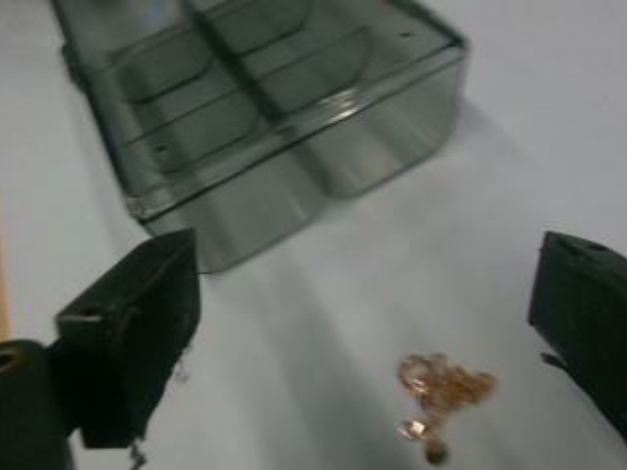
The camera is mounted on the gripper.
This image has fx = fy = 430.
Input: How far into the scene is the spot at pixel 359,290, counting from the camera, in mm? Digits only.
Output: 153
Input: How far into the scene is the spot at pixel 247,357, counting from the camera, in mm? Digits only.
Output: 147
Input: How far into the scene is the spot at pixel 314,359, counting from the camera, in mm? Digits only.
Output: 143
